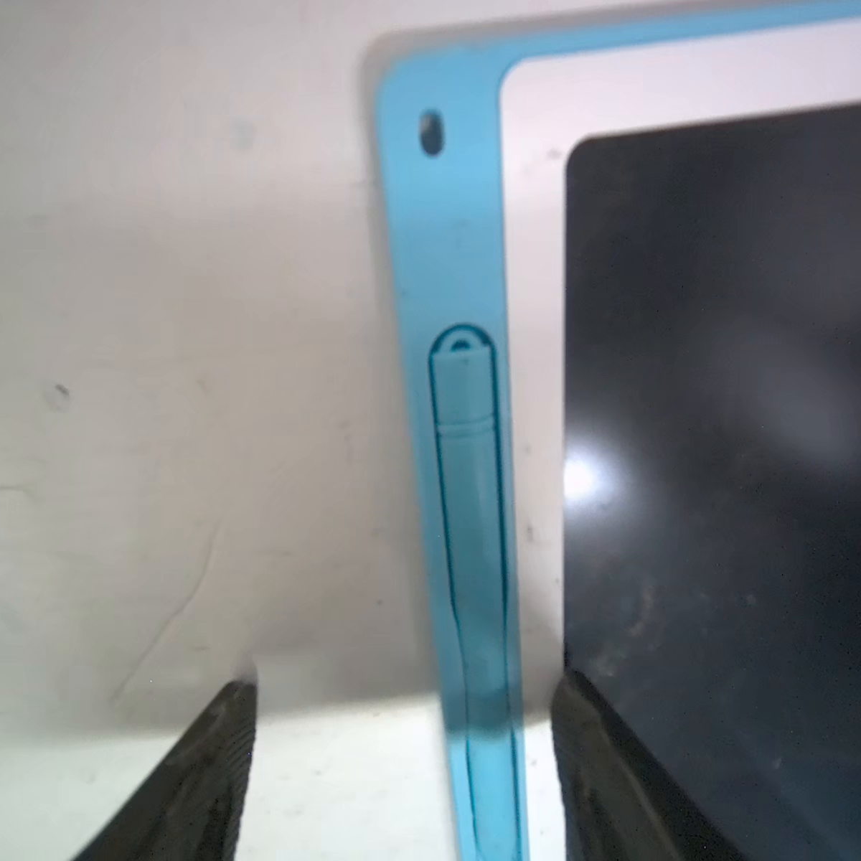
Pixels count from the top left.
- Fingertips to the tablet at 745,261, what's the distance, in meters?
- 0.090 m
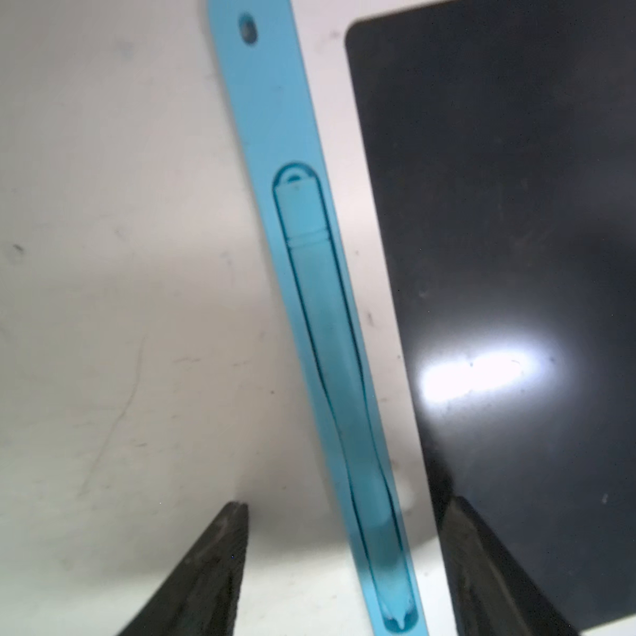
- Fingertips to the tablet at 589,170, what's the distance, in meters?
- 0.100 m
